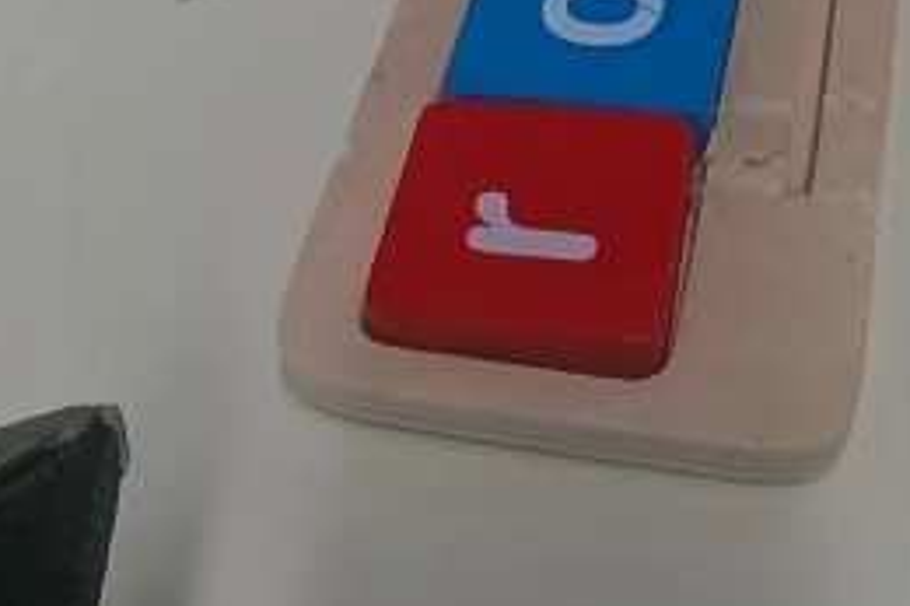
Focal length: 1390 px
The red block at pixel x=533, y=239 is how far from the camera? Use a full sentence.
The camera is separated from the red block at pixel x=533, y=239 by 140 mm.
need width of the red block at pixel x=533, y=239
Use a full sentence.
The true width of the red block at pixel x=533, y=239 is 30 mm.
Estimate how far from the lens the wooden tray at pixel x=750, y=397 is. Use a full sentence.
From where the picture was taken, the wooden tray at pixel x=750, y=397 is about 133 mm away.
